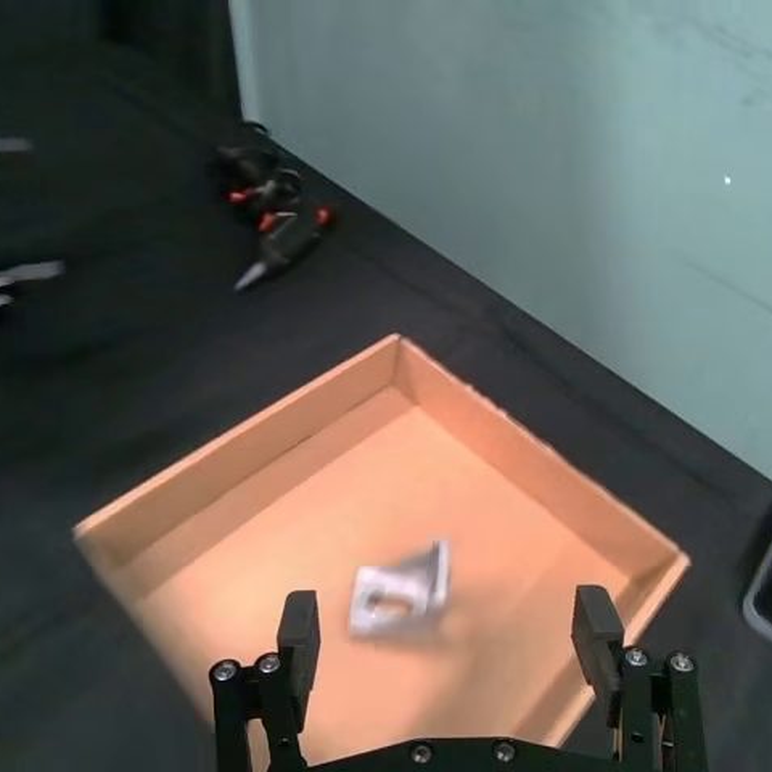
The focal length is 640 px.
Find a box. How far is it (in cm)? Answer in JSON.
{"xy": [385, 459], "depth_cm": 36.4}
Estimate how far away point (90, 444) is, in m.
0.344
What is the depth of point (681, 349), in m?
0.695
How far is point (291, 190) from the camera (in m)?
0.464
